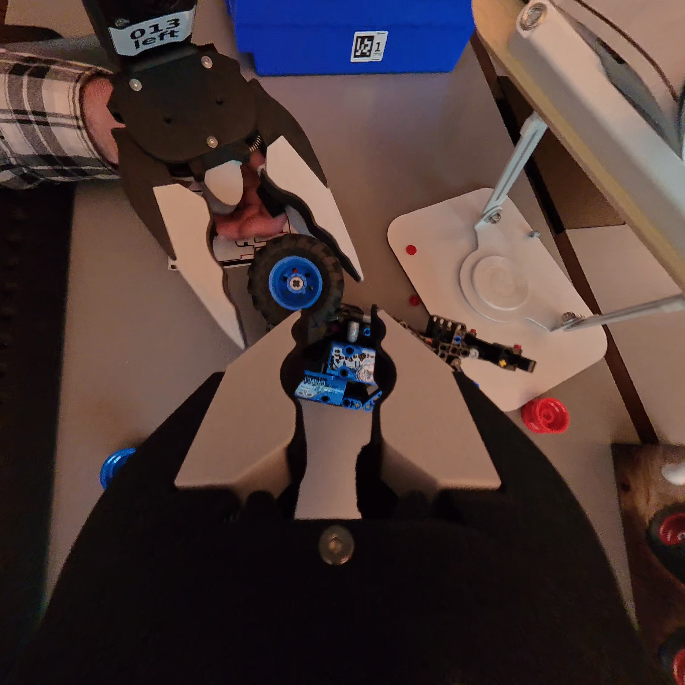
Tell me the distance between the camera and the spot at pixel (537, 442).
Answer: 0.274 m.
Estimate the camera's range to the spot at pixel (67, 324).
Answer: 0.245 m.
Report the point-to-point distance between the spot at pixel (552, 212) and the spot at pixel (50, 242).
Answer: 0.522 m.
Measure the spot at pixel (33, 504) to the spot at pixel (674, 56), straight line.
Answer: 0.424 m.
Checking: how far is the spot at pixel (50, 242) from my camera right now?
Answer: 0.250 m.
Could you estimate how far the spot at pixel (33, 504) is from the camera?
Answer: 0.199 m.
